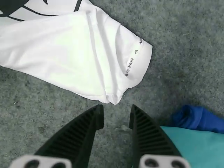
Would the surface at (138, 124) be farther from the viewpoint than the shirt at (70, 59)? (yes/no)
no
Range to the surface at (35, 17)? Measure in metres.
Depth: 0.207 metres.
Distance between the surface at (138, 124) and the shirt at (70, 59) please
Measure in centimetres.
About 14.5 centimetres.
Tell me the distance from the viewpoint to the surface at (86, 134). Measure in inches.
I'd estimate 3.8 inches.
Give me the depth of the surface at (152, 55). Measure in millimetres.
233 millimetres or so.
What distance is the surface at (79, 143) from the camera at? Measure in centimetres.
Its depth is about 9.0 centimetres.
